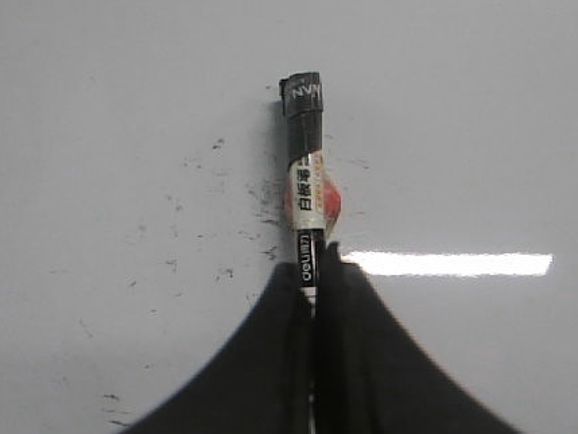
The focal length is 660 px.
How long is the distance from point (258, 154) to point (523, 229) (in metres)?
0.15

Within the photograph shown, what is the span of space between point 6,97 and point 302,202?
16.9cm

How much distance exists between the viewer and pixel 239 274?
34.4 centimetres

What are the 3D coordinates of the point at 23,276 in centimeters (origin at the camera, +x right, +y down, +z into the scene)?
(-13.3, 2.9, 34.4)

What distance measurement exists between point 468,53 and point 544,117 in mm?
55

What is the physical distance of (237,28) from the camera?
0.36m

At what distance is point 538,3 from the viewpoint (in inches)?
14.23

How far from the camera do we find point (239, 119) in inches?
13.91

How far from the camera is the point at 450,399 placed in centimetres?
7.9

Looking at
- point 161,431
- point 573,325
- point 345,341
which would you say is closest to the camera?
point 161,431

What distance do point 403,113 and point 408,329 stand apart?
0.11m

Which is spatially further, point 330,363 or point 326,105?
point 326,105

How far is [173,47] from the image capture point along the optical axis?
0.36m

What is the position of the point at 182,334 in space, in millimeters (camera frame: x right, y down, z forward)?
(-53, 58, 341)

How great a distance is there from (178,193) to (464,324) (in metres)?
0.16

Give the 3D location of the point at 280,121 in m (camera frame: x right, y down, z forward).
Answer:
(-0.004, -0.051, 0.354)

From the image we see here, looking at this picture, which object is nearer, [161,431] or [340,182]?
[161,431]

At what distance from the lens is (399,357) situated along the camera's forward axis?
8.9cm

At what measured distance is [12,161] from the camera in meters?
0.35

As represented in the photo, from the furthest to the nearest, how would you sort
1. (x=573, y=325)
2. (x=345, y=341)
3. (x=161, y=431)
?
(x=573, y=325), (x=345, y=341), (x=161, y=431)

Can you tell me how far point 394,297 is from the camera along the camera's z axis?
1.125ft

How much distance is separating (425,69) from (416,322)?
0.14 metres

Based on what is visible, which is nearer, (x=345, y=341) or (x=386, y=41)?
(x=345, y=341)
